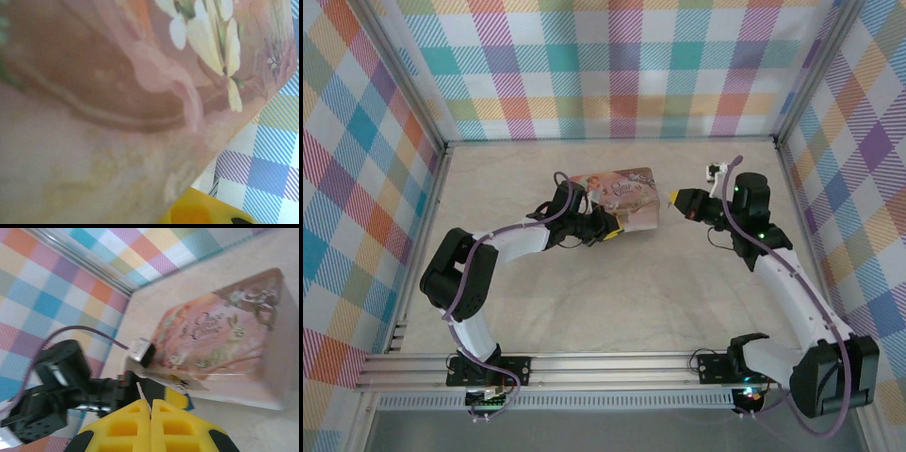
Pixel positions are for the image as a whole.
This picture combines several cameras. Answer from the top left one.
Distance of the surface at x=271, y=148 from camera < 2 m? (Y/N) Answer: Y.
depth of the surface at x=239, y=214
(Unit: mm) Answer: ~65 mm.
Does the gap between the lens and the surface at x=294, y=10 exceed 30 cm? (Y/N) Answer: Y.
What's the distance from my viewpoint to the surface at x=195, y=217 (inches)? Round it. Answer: ~3 in.
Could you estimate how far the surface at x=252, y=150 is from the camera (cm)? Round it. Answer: ~66 cm.
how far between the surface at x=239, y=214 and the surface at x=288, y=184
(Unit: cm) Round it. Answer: ~67 cm.
